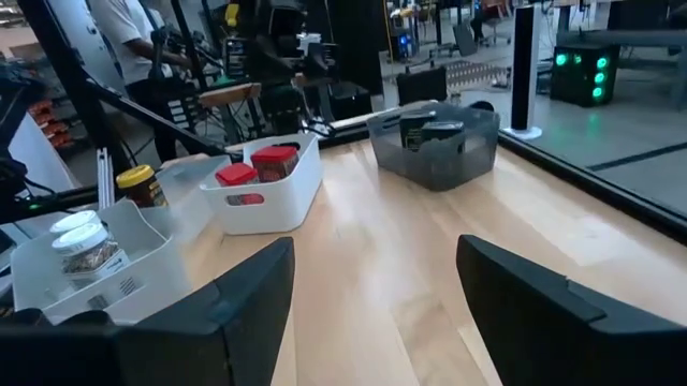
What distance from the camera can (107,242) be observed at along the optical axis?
367 mm

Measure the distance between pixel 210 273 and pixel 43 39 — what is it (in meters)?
0.541

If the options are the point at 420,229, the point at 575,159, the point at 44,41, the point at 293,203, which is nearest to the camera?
the point at 420,229

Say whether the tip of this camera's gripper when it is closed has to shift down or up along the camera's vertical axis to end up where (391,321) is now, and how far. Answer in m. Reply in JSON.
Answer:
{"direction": "down", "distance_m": 0.100}

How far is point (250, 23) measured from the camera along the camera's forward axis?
0.520 metres

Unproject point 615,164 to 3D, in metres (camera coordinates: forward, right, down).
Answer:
(2.187, 1.736, -0.176)

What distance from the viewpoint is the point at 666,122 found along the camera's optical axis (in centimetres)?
260.4

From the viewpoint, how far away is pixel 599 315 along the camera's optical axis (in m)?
0.059

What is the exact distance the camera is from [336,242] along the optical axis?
44.8 centimetres

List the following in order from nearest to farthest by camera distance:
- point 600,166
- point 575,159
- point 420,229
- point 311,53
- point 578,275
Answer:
point 578,275 → point 420,229 → point 311,53 → point 600,166 → point 575,159

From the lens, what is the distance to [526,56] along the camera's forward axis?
2469 millimetres

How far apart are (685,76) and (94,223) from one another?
3947 mm

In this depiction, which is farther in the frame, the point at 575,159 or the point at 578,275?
the point at 575,159

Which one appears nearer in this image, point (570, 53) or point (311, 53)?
point (311, 53)

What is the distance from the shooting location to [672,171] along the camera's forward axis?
2025 mm

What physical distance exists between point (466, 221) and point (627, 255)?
0.523 ft

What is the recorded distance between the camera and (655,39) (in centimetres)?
271.3

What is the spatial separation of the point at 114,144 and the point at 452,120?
26.41 inches

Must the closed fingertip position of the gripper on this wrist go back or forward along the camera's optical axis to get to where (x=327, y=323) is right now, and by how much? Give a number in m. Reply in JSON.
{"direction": "forward", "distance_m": 0.223}

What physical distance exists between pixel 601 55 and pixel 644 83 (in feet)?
3.028

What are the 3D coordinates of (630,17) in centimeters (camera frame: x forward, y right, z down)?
(291.5, 243.7, -147.5)

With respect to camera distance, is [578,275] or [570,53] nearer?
[578,275]

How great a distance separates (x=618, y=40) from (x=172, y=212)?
3.754 meters

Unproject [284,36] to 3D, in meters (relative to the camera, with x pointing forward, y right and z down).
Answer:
(0.527, -0.086, -0.236)

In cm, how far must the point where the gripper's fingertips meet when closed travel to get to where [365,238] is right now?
33.7

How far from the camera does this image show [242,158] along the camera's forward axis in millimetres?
755

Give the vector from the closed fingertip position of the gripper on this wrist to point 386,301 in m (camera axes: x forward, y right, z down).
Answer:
(0.233, 0.034, 0.089)
